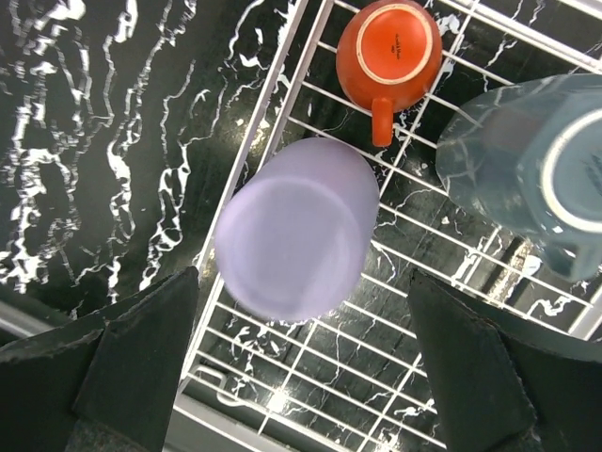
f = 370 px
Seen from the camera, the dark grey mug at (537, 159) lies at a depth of 14 centimetres.
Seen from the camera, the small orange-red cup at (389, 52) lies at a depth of 19 centimetres.
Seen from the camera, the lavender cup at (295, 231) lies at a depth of 14 centimetres.
